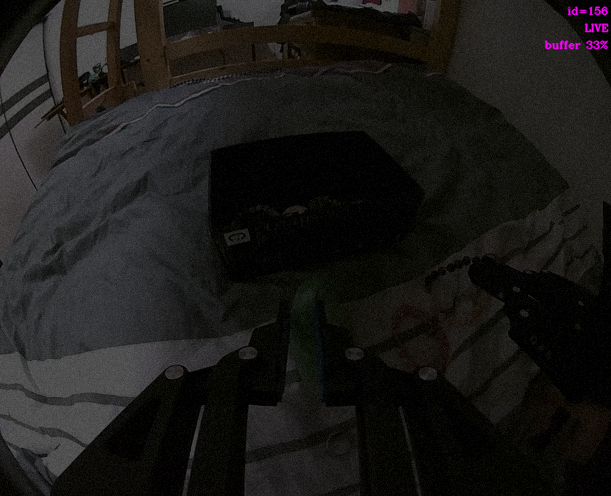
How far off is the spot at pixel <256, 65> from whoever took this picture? approximately 59.4cm
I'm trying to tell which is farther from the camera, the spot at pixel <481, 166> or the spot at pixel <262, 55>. the spot at pixel <262, 55>
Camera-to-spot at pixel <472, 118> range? approximately 39.4cm
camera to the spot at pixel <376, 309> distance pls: approximately 18.7cm
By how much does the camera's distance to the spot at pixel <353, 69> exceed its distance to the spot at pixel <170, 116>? approximately 9.2cm
